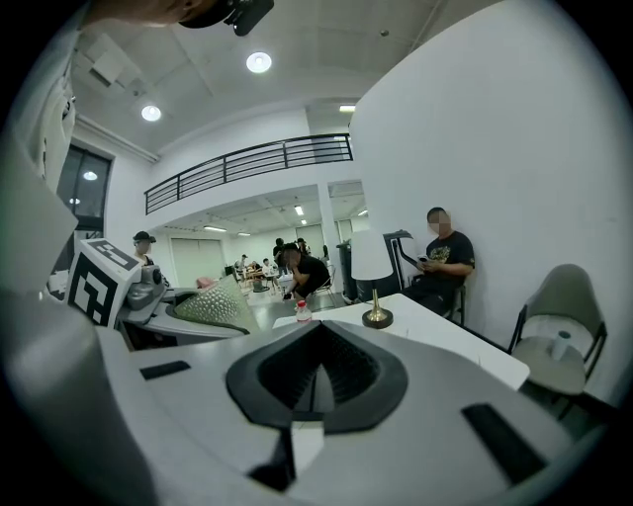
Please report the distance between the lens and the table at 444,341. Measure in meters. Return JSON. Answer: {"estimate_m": 0.34}
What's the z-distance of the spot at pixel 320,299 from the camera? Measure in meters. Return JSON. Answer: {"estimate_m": 3.05}
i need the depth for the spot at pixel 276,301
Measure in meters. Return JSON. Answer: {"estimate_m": 3.68}
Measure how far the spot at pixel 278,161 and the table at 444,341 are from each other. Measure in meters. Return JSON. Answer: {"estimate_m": 3.72}
